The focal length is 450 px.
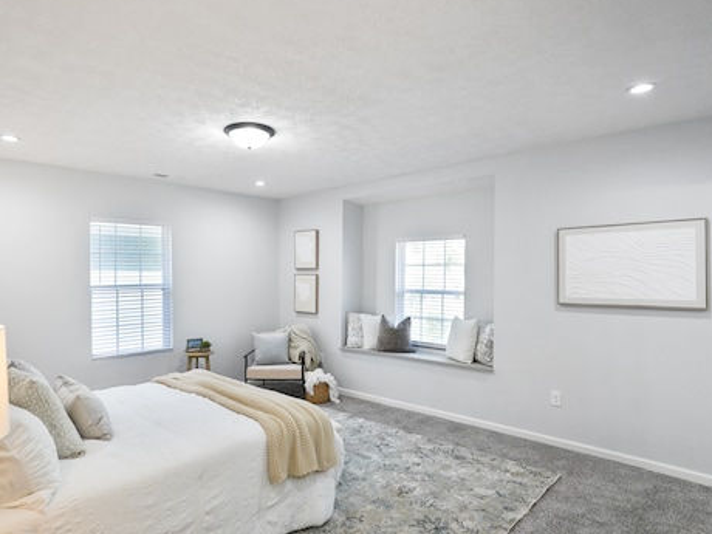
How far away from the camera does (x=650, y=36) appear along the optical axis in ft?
7.42

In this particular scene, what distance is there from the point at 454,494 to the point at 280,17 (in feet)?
9.99

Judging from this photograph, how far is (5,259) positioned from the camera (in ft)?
12.7

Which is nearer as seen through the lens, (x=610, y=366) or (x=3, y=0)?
(x=3, y=0)

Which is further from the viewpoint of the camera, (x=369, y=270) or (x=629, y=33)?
(x=369, y=270)

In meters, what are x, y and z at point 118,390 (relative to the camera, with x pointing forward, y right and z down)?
(3.20, -1.81, 0.94)

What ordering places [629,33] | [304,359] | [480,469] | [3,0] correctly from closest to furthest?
[3,0] < [629,33] < [480,469] < [304,359]

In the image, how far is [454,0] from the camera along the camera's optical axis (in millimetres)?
1890

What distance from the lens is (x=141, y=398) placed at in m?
3.00

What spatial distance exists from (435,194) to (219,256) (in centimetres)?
280

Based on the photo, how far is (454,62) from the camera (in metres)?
2.44

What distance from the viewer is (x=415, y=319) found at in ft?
18.5

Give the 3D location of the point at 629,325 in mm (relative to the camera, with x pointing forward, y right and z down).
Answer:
(3779, 2126, 466)

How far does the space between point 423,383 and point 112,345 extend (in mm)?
3431

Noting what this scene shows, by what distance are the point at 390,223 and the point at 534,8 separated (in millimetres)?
3885

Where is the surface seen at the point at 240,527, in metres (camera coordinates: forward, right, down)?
(2.26, -0.61, 1.35)

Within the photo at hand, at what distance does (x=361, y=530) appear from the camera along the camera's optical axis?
2608 mm

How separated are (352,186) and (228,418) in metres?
3.54

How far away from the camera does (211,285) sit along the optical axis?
5555 mm

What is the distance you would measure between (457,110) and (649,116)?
1398mm

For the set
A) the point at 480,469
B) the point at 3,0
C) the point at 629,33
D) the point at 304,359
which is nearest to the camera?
the point at 3,0

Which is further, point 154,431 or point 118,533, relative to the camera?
point 154,431

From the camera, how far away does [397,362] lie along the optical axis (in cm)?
518
